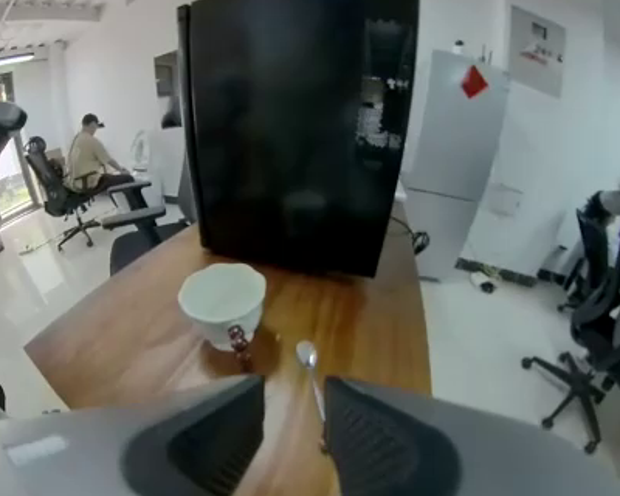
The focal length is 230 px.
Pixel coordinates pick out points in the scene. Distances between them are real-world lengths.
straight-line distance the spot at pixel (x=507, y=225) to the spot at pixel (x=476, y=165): 74 centimetres.
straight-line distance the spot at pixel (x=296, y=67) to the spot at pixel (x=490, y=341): 169 centimetres.
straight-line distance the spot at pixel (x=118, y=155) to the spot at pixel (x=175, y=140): 121 centimetres.
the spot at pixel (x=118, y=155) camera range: 260 centimetres.
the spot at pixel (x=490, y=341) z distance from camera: 120 centimetres.
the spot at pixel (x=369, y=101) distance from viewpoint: 29 centimetres.
